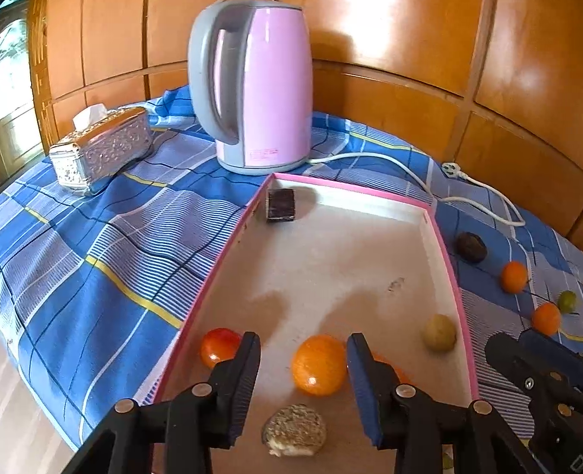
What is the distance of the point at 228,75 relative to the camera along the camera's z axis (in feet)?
0.88

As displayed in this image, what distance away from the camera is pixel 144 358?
151 millimetres

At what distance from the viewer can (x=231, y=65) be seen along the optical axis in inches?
10.26

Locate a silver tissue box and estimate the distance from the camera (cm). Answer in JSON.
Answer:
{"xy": [100, 149], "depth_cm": 32.2}

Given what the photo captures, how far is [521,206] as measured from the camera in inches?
16.29

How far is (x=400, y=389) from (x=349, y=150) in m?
0.45

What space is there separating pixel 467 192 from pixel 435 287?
0.27m

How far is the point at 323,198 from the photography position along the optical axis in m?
0.30

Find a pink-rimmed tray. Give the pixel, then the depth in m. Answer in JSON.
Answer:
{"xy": [438, 246], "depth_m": 0.228}

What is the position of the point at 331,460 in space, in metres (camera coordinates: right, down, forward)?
(0.022, 0.127, 0.111)

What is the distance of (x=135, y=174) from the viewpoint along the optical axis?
1.234 ft

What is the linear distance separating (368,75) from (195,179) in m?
0.36

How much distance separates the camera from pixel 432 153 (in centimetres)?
45.5

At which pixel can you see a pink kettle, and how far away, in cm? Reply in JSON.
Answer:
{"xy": [256, 85], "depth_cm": 28.0}

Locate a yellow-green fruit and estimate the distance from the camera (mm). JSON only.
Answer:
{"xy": [439, 332], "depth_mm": 160}

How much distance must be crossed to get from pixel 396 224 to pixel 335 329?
161 millimetres

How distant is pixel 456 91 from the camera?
368 millimetres

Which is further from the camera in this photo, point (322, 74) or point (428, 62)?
point (322, 74)

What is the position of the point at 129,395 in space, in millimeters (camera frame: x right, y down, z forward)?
(-110, 100, 128)

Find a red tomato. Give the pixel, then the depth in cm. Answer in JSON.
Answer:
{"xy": [219, 346], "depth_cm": 14.2}

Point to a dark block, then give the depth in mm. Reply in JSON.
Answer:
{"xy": [281, 203], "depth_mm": 253}

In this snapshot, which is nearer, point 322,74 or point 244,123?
point 244,123

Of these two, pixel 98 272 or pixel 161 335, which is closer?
pixel 161 335
